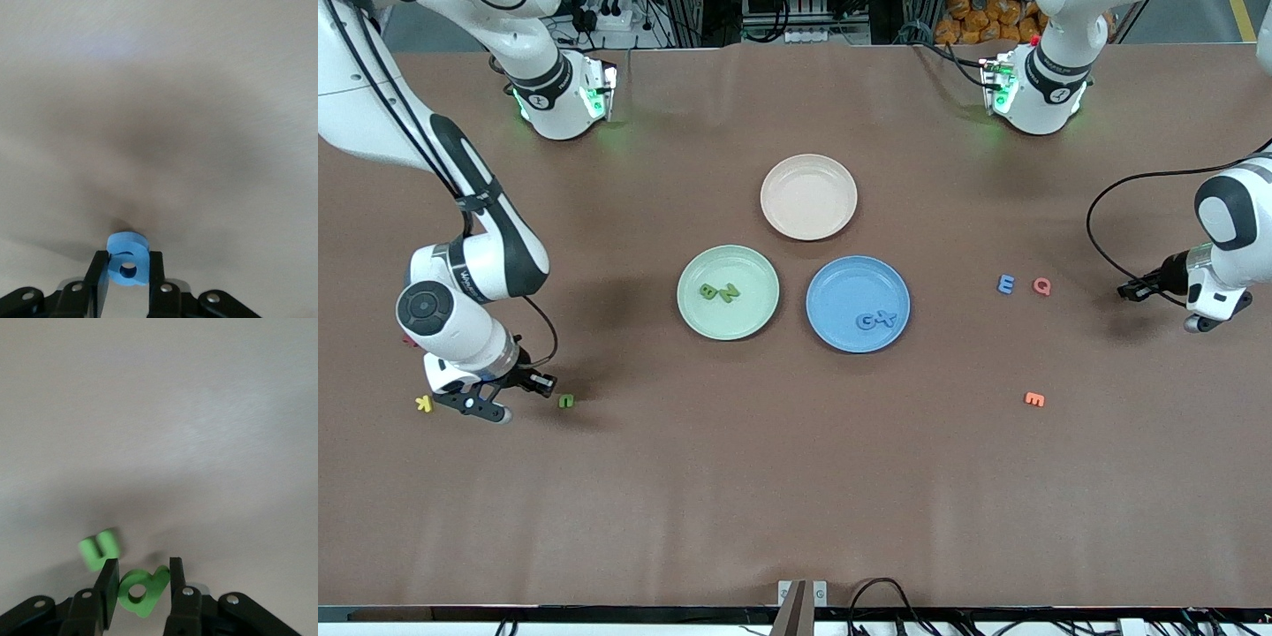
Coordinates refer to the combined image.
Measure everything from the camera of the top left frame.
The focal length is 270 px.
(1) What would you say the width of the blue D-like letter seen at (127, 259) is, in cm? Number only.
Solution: 2.2
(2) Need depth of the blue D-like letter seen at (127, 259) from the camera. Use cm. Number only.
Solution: 15.0
